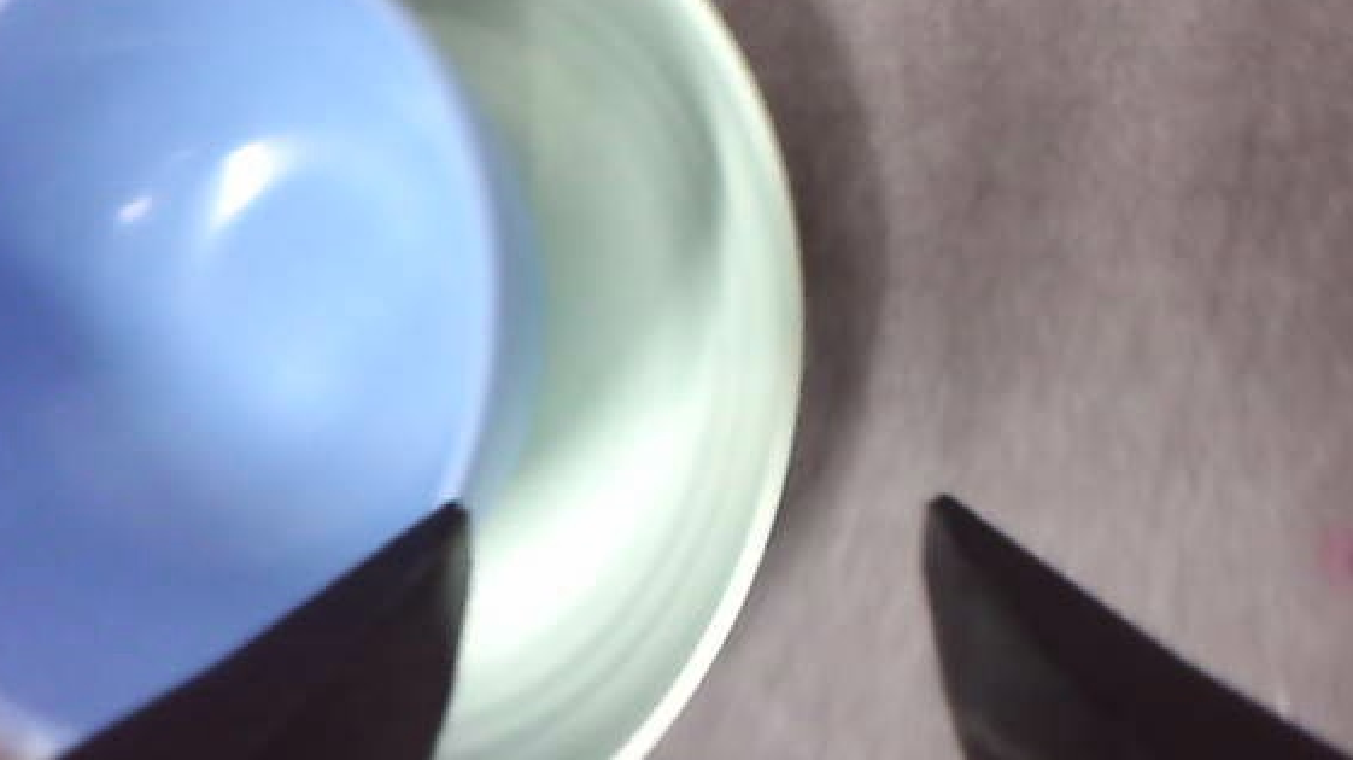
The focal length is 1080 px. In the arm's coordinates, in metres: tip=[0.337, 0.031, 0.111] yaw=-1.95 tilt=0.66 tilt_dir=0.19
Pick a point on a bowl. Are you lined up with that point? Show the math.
Bowl: pixel (170, 305)
Going straight down, the gripper lands at: (865, 512)
Offset right in the picture: about -0.152 m
Offset up in the picture: about 0.042 m
Picture right, in the arm's axes = (cos(yaw), sin(yaw)) = (cos(-1.95), sin(-1.95)) = (-0.370, -0.929)
Picture up, in the arm's axes = (-sin(yaw), cos(yaw)) = (0.929, -0.370)
Move = offset right * picture right + offset up * picture up = -0.152 * (-0.370, -0.929) + 0.042 * (0.929, -0.370) = (0.095, 0.126) m
Goal = tip + move = (0.337, 0.031) + (0.095, 0.126) = (0.432, 0.157) m
Length of the move = sqrt(0.095^2 + 0.126^2) = 0.158 m
Lined up (within 0.02 m)? 0.158 >= 0.02, so no
